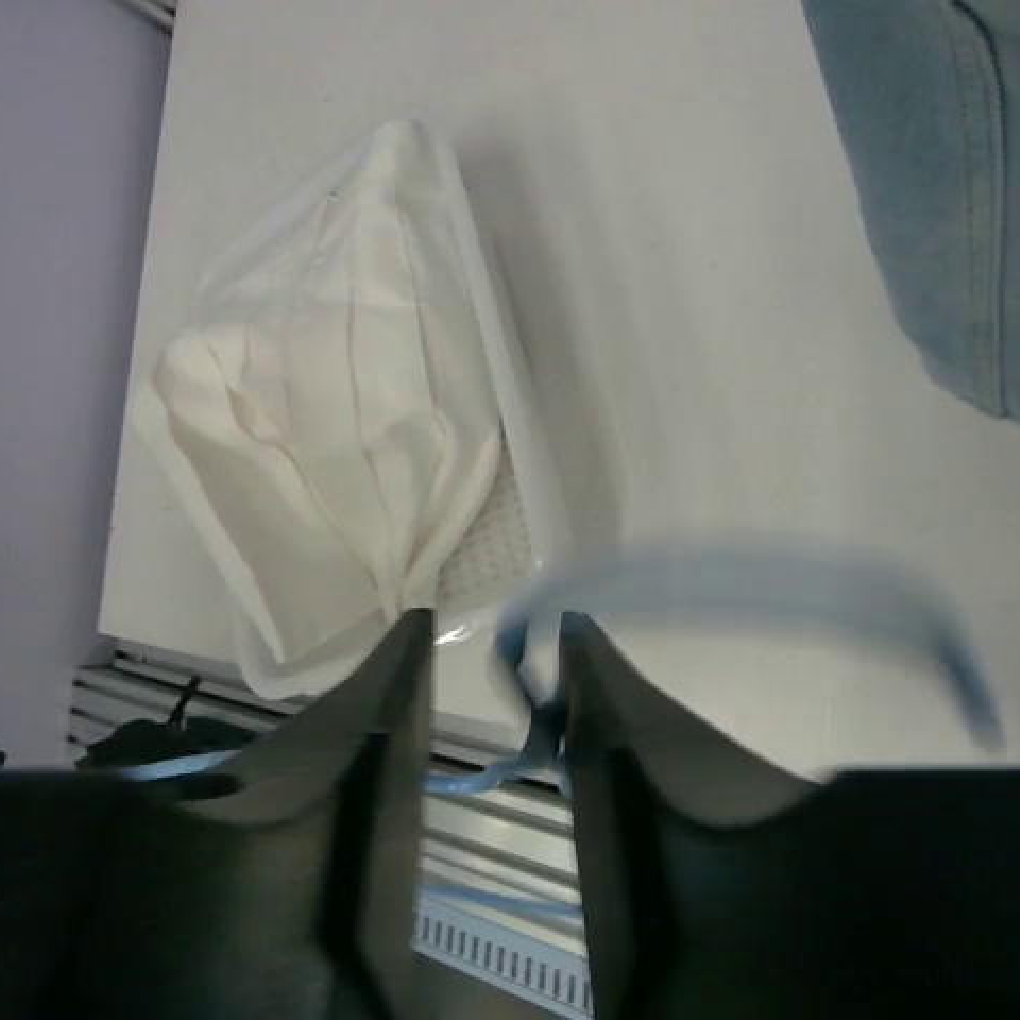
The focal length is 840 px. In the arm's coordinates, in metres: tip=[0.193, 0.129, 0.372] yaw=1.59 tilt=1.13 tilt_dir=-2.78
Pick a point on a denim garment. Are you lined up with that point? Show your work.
Denim garment: pixel (1010, 126)
Where the gripper would land if lowered vertically: (895, 636)
Error right in the image: about 0.082 m
Error up in the image: about 0.142 m
Image right, in the arm's axes = (cos(yaw), sin(yaw)) = (cos(1.59), sin(1.59)) = (-0.019, 1.000)
Image up, in the arm's axes = (-sin(yaw), cos(yaw)) = (-1.000, -0.019)
Move = error right * image right + error up * image up = 0.082 * (-0.019, 1.000) + 0.142 * (-1.000, -0.019) = (-0.144, 0.079) m
New position = tip + move = (0.193, 0.129) + (-0.144, 0.079) = (0.049, 0.208) m
Length of the move = sqrt((-0.144)^2 + 0.079^2) = 0.164 m
Lined up (within 0.02 m)? 0.164 >= 0.02, so no
